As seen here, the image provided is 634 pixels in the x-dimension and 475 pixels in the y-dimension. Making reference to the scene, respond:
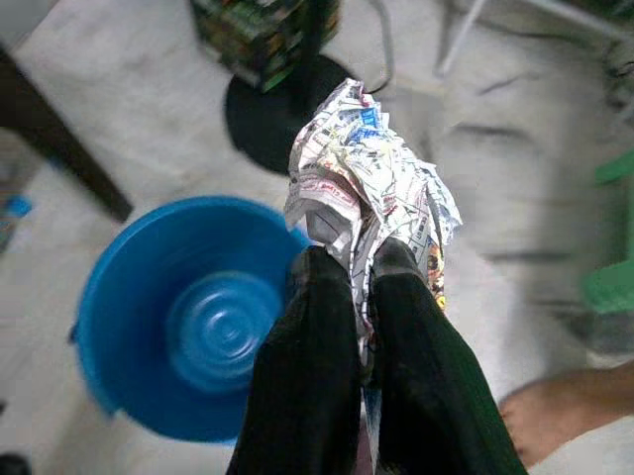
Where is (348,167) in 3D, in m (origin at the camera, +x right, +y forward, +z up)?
(0.008, 0.096, 0.016)

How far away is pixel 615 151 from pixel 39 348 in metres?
1.160

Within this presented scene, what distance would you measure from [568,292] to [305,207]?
0.868m

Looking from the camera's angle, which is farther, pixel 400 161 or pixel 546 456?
pixel 546 456

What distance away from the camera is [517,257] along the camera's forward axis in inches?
31.15

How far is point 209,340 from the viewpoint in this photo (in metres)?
0.641

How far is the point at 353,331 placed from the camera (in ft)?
0.219

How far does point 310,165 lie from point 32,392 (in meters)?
0.687

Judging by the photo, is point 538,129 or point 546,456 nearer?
point 546,456

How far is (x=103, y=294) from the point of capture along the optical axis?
0.415 m

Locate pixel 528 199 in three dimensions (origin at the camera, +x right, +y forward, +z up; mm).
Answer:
(435, 820, 74)

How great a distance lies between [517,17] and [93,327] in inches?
41.37

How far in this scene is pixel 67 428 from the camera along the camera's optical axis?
1.909ft

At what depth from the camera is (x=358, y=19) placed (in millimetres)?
856

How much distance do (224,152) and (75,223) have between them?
274 mm

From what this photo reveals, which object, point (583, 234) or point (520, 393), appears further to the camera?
point (583, 234)

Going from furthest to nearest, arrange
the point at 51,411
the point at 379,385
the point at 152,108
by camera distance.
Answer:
the point at 152,108
the point at 51,411
the point at 379,385

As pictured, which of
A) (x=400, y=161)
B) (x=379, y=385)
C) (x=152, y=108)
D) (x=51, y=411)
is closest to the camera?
(x=379, y=385)

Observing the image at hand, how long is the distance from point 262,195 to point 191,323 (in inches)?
9.81

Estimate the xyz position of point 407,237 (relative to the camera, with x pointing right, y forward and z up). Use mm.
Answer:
(22, 97, 0)

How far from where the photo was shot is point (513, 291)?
76.9 cm

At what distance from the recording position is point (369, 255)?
3.31 inches

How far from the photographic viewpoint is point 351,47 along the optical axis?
0.834 meters
